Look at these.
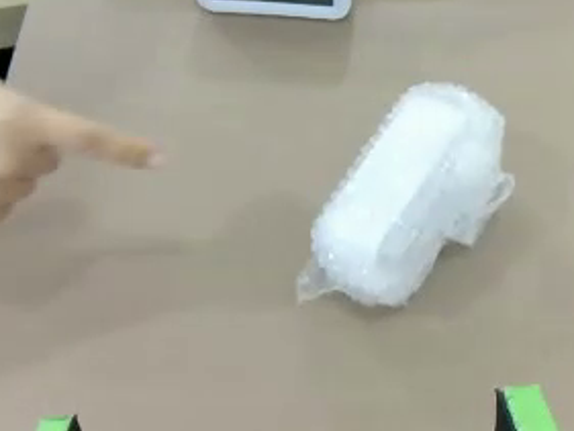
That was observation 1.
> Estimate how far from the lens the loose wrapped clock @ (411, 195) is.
0.461 m
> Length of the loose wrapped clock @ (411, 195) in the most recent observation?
0.159 m
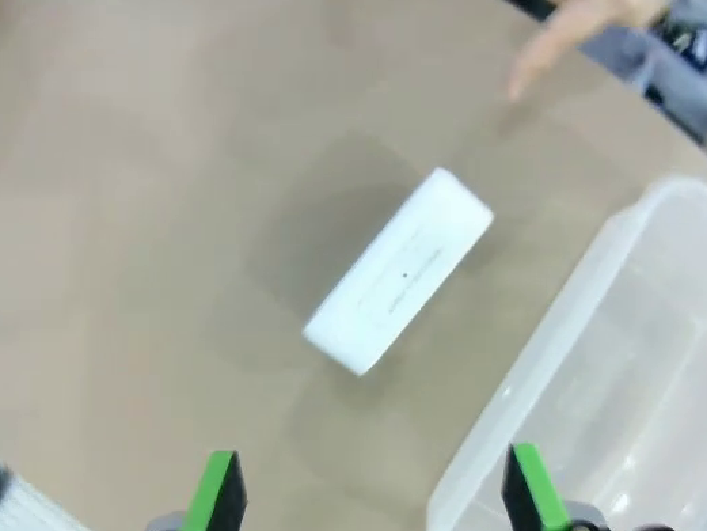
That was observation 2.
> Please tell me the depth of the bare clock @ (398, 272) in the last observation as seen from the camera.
0.295 m
